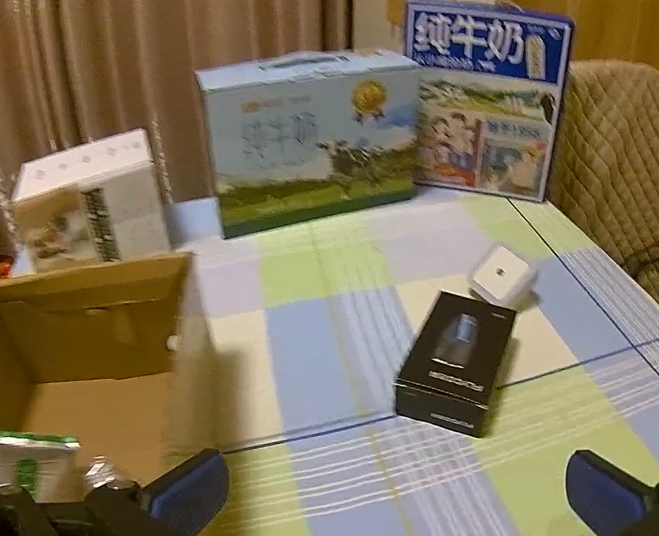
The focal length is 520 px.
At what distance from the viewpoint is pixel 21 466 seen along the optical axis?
30.9cm

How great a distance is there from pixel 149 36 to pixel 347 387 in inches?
50.79

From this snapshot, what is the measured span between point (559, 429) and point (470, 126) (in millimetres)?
454

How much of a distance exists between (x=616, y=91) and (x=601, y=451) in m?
0.673

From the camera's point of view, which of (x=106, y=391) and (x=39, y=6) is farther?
(x=39, y=6)

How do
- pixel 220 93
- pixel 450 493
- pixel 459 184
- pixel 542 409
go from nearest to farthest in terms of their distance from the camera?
pixel 450 493 < pixel 542 409 < pixel 220 93 < pixel 459 184

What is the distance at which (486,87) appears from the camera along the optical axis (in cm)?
65.9

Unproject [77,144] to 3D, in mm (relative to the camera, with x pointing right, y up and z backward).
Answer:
(-768, 385, -1407)

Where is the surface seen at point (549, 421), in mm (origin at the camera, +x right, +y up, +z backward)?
(190, -132, -405)

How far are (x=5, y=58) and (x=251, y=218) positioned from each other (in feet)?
3.887

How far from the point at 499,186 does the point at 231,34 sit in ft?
3.357

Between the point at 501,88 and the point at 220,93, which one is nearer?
the point at 220,93

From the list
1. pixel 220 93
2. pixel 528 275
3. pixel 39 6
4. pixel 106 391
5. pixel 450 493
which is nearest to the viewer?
pixel 450 493

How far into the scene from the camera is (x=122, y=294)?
0.420m

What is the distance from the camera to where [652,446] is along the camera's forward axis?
368mm

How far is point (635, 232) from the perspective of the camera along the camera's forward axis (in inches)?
35.91

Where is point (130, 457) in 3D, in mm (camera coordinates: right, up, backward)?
(-174, -155, -397)

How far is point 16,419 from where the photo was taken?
1.360 ft

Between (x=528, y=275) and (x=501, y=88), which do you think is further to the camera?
(x=501, y=88)

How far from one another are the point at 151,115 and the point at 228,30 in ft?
1.098

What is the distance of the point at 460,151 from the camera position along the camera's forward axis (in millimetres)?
726

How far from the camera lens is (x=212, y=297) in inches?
22.61

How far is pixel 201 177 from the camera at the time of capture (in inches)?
64.05
